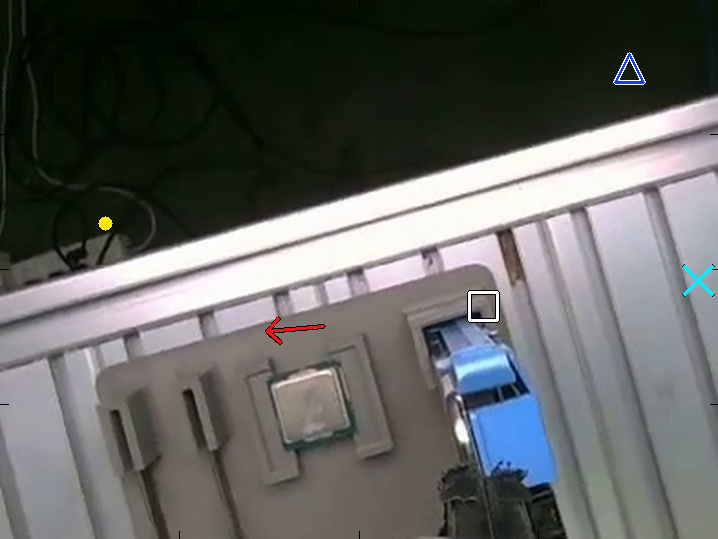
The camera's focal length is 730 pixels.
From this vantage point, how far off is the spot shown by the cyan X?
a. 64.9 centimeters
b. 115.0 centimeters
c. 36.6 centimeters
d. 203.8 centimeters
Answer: c
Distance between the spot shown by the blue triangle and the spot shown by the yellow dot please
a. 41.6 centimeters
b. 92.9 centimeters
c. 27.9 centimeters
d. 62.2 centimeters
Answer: b
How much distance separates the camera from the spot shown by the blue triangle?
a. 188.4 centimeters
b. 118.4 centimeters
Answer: b
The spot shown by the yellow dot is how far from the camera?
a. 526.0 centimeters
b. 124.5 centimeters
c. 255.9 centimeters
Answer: b
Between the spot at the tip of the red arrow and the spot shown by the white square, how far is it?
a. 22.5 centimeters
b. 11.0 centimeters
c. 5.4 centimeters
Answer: b
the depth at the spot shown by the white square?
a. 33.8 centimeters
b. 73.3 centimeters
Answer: a
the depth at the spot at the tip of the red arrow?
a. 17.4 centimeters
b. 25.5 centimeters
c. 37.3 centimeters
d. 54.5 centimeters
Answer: c
